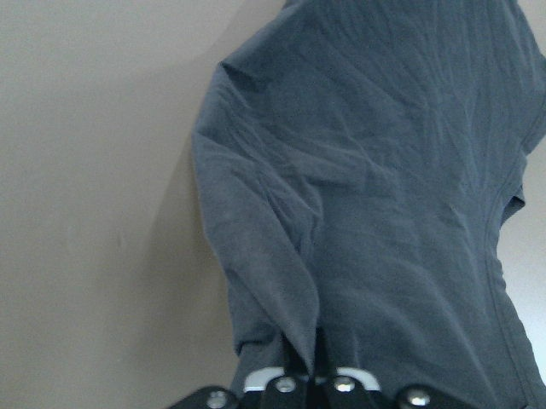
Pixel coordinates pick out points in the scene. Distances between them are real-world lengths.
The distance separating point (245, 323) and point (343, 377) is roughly 47 millimeters.
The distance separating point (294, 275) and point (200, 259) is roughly 90 millimeters.
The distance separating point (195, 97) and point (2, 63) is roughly 94 millimeters.
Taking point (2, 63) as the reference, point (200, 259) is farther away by 48 millimeters.
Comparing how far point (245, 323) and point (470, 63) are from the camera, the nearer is point (245, 323).
